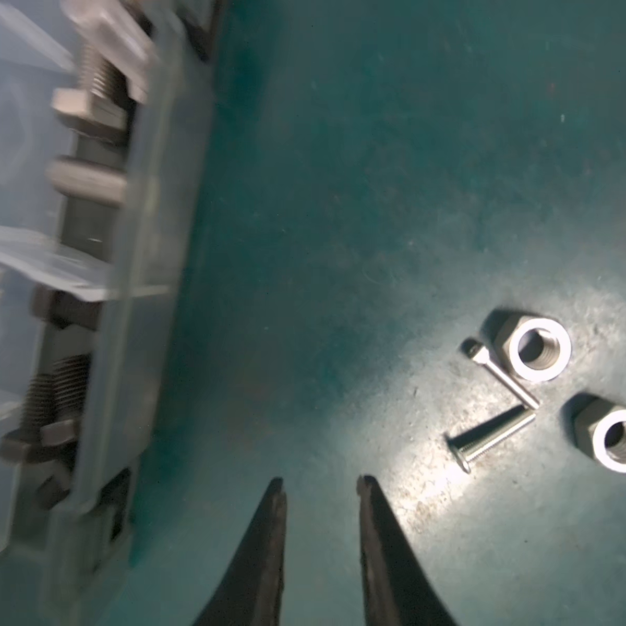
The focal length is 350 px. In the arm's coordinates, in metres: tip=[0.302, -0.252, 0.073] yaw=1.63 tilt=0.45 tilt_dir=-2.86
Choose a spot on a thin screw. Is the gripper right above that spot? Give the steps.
Thin screw: at (479, 353)
Spot straight below the gripper: (334, 421)
Error right in the image ≈ 0.061 m
Error up in the image ≈ 0.029 m
Image right, in the arm's axes = (cos(yaw), sin(yaw)) = (cos(1.63), sin(1.63)) = (-0.059, 0.998)
Image up, in the arm's axes = (-sin(yaw), cos(yaw)) = (-0.998, -0.059)
Move = error right · image right + error up · image up = 0.061 · (-0.059, 0.998) + 0.029 · (-0.998, -0.059) = (-0.033, 0.059) m
Goal = tip + move = (0.302, -0.252) + (-0.033, 0.059) = (0.269, -0.193) m
Distance to move = √((-0.033)² + 0.059²) = 0.068 m
Lined up (within 0.02 m)? 0.068 ≥ 0.02, so no
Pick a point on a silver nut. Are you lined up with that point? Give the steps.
Silver nut: at (614, 431)
Spot straight below the gripper: (334, 421)
Error right in the image ≈ 0.116 m
Error up in the image ≈ -0.001 m
Image right, in the arm's axes = (cos(yaw), sin(yaw)) = (cos(1.63), sin(1.63)) = (-0.059, 0.998)
Image up, in the arm's axes = (-sin(yaw), cos(yaw)) = (-0.998, -0.059)
Move = error right · image right + error up · image up = 0.116 · (-0.059, 0.998) + (-0.001) · (-0.998, -0.059) = (-0.006, 0.116) m
Goal = tip + move = (0.302, -0.252) + (-0.006, 0.116) = (0.296, -0.136) m
Distance to move = √((-0.006)² + 0.116²) = 0.116 m
Lined up (within 0.02 m)? 0.116 ≥ 0.02, so no
